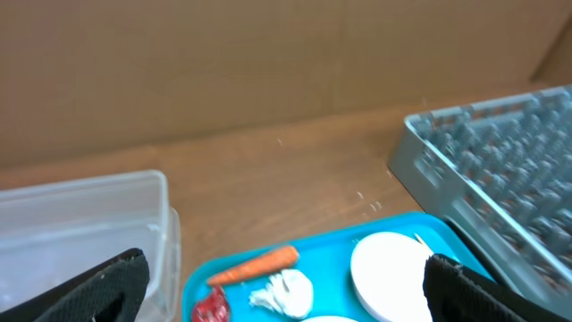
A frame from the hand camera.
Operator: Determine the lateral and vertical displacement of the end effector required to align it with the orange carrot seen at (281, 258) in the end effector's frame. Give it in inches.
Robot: The gripper should go 0.3 inches left and 8.8 inches down.
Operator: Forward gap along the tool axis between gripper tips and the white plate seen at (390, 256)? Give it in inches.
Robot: That'd be 8.7 inches.
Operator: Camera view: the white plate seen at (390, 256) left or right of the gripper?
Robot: That's right.
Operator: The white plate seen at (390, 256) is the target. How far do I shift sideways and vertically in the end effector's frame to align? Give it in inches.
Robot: To center the white plate seen at (390, 256) on the tool axis, the gripper moves 5.5 inches right and 8.4 inches down.
